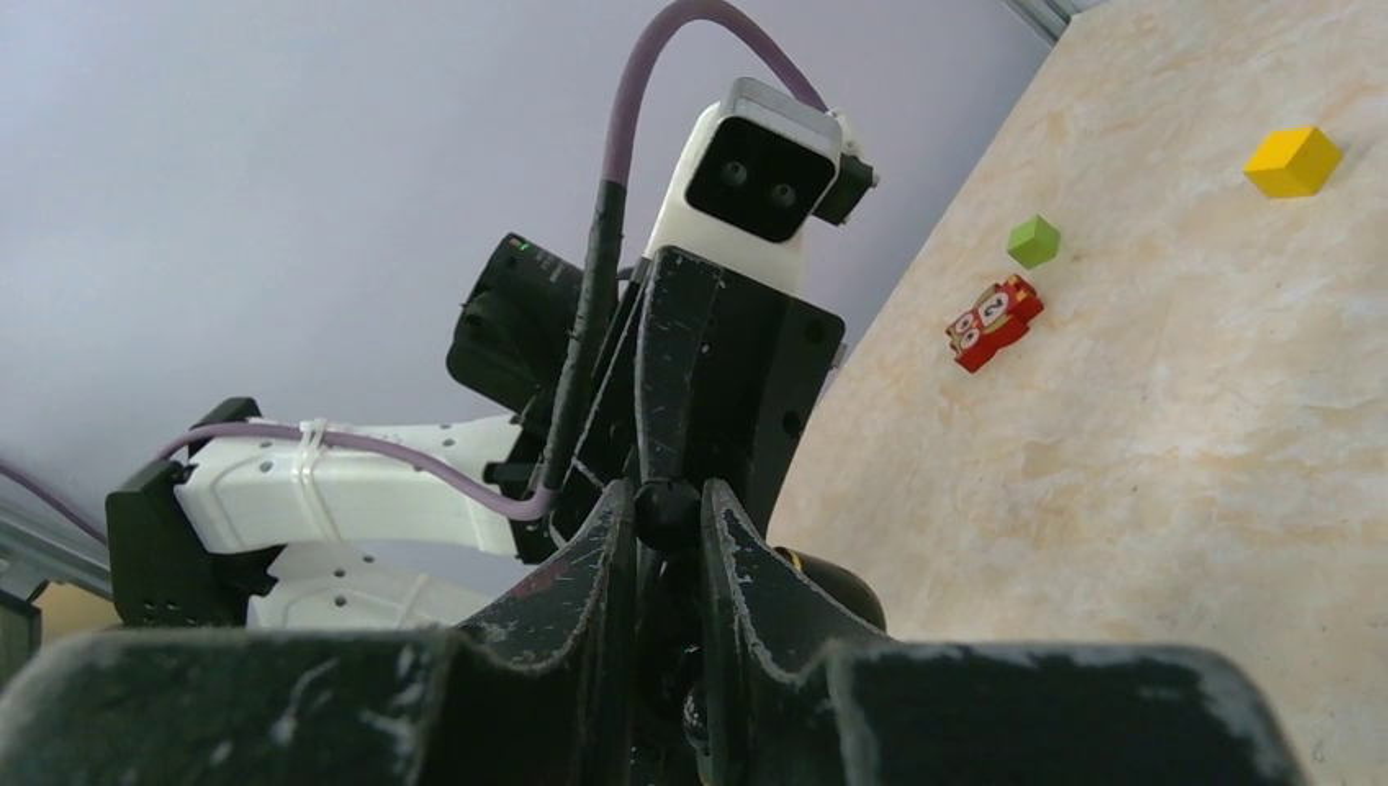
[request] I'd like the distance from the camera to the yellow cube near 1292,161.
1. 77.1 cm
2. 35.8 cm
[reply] 2
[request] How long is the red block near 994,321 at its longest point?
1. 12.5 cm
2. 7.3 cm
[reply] 2
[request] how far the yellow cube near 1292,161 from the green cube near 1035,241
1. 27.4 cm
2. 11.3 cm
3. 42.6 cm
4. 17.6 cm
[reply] 4
